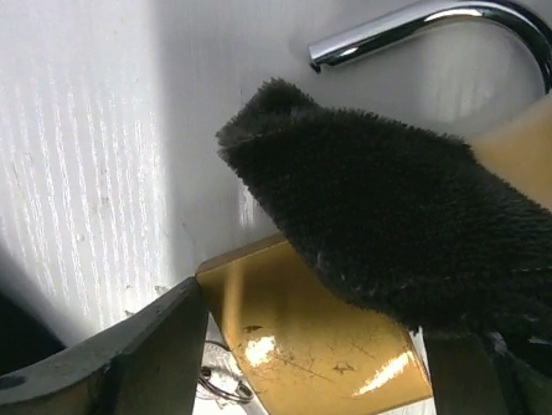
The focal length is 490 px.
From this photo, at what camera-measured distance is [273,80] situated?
121mm

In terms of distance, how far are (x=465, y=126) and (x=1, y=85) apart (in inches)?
4.65

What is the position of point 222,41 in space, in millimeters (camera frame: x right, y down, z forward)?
(-13, -40, 119)

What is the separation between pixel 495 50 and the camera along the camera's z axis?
0.113 m

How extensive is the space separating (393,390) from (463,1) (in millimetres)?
106

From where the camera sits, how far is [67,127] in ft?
0.430

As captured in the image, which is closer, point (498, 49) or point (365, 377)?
point (498, 49)

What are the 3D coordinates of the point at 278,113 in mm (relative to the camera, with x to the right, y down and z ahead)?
(1, -23, 120)

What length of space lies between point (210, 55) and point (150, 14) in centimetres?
1.6

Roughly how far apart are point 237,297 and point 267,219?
0.023m

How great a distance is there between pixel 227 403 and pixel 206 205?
0.073m

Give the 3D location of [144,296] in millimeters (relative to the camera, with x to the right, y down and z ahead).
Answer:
(-39, 27, 150)

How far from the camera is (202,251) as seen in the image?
0.141 meters

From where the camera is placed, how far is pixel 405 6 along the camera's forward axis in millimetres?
111

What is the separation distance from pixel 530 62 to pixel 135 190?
10.7 cm

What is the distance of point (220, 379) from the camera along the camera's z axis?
0.524 ft

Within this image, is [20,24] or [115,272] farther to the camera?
[115,272]

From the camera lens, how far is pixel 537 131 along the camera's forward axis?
111mm

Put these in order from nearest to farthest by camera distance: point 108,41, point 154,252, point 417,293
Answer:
point 417,293 < point 108,41 < point 154,252

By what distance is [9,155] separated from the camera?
0.446 ft

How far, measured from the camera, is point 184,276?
145 millimetres

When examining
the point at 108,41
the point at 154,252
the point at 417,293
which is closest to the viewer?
the point at 417,293
